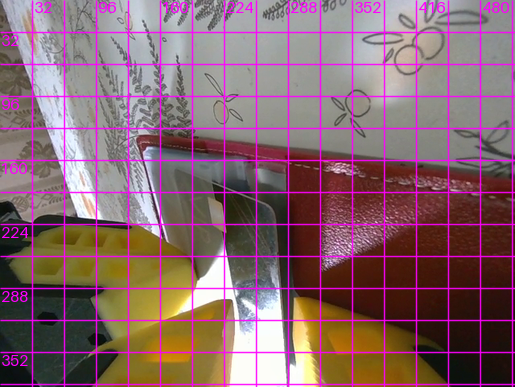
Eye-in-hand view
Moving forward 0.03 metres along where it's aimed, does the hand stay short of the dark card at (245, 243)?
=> No.
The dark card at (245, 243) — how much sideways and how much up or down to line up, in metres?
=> Needs 0.006 metres to the left and 0.016 metres up to point at the dark card at (245, 243).
